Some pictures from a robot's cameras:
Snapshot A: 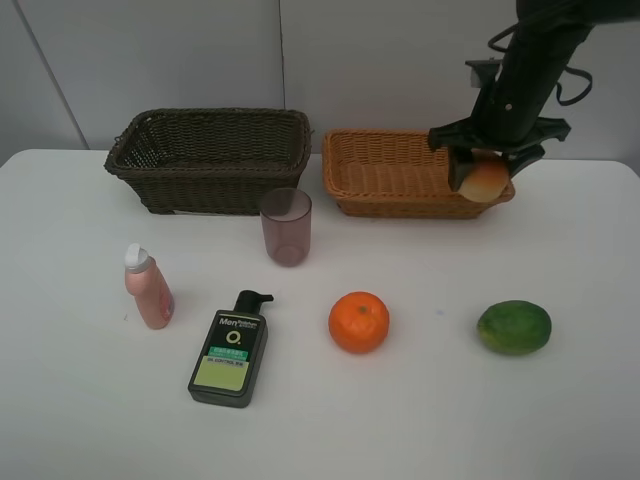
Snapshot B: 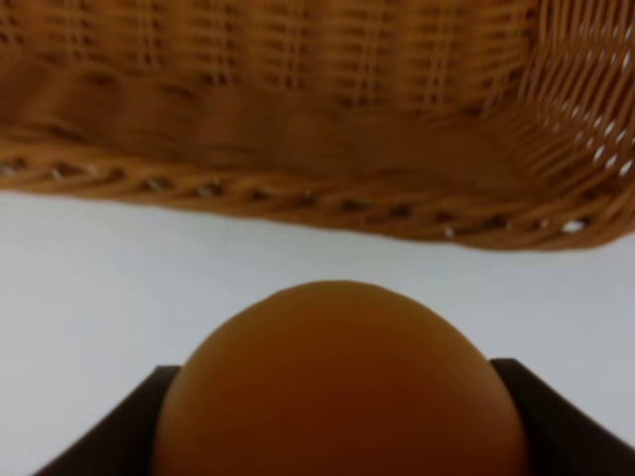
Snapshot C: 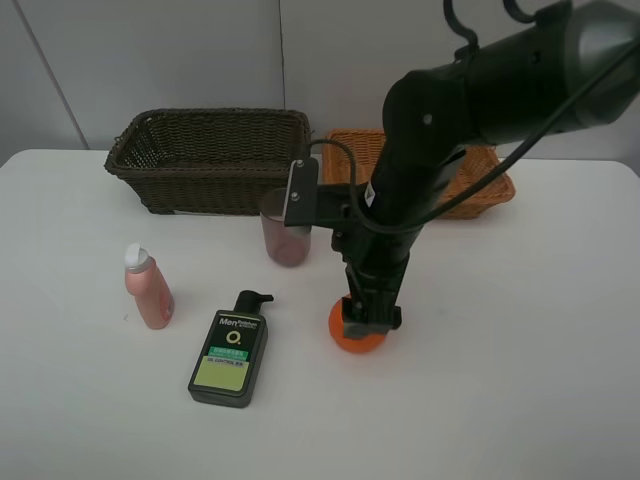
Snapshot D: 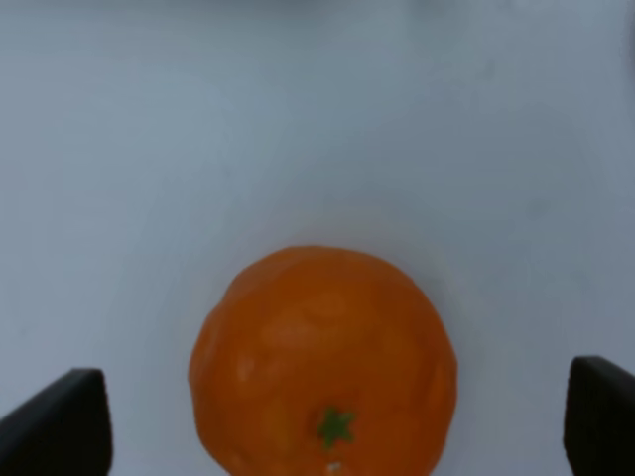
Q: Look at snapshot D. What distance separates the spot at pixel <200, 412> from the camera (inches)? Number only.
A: 5.9
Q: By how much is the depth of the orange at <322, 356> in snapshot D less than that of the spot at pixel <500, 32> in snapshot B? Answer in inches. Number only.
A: 2.8
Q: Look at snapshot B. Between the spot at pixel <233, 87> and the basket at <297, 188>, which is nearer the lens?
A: basket at <297, 188>
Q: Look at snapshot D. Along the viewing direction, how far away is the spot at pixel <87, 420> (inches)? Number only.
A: 4.3
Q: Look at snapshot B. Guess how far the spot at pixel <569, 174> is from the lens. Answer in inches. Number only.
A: 7.2
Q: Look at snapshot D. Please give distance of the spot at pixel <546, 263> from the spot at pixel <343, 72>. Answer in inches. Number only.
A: 3.5
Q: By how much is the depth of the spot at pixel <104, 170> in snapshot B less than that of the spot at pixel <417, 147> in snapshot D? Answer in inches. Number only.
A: 1.0
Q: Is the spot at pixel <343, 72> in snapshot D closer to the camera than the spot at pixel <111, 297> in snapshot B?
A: Yep
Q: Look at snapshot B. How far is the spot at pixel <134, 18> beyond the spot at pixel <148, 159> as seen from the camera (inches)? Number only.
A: 1.4
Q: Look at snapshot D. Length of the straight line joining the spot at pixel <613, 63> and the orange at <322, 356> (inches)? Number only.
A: 5.2
